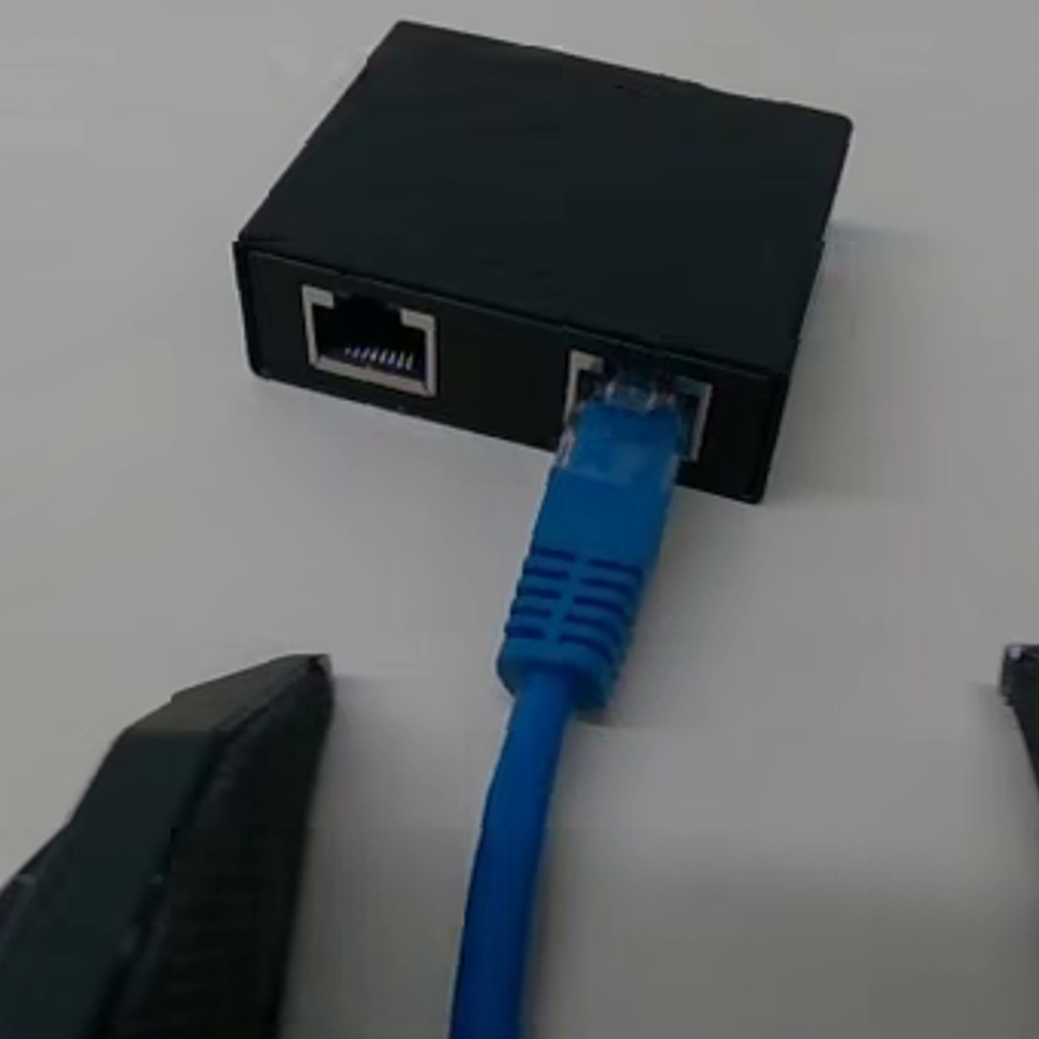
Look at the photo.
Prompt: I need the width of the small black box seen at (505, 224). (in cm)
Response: ~5.5 centimetres

